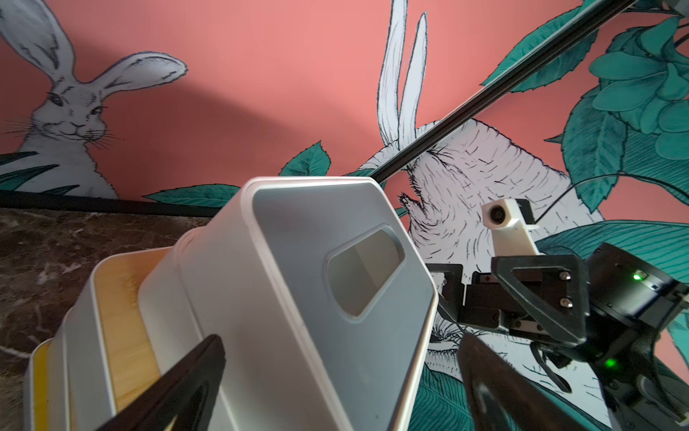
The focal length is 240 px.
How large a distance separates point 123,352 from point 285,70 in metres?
0.373

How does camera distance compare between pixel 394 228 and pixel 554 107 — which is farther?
pixel 554 107

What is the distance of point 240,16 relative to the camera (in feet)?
0.980

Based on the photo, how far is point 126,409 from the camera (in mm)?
61

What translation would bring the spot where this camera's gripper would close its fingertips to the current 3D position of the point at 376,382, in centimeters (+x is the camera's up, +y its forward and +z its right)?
(-2.4, 1.5, 1.7)

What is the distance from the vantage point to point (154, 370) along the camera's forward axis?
0.142 meters

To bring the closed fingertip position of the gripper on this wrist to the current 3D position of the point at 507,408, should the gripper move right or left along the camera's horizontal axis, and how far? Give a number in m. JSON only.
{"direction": "right", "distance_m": 0.048}

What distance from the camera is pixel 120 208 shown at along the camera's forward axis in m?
0.429

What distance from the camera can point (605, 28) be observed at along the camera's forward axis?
0.516 meters

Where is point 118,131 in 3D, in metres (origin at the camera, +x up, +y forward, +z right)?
(0.107, 0.356, -0.325)

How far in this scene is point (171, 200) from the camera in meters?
0.516

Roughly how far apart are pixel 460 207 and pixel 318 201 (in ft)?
2.029

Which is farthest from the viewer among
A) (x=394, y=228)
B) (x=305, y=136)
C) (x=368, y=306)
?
(x=305, y=136)

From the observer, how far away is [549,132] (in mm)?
557

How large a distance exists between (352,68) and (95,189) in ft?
1.595

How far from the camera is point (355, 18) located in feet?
1.167

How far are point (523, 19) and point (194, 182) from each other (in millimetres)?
733

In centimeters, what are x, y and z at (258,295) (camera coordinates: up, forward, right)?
(-3.1, 9.4, -3.1)

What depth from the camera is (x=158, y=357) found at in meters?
0.141

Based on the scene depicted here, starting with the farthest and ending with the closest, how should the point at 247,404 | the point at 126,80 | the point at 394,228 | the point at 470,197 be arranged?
the point at 470,197 > the point at 126,80 > the point at 394,228 > the point at 247,404

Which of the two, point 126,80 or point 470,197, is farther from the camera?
point 470,197

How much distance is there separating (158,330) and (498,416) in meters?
0.167

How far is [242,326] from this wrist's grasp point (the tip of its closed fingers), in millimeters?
41

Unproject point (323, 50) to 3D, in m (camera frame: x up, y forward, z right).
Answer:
(0.231, 0.376, -0.024)

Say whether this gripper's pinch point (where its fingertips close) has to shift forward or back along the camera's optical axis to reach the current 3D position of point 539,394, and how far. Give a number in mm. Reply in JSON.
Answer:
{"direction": "back", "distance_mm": 32}

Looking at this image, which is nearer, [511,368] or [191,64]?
[511,368]

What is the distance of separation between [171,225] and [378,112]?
489 millimetres
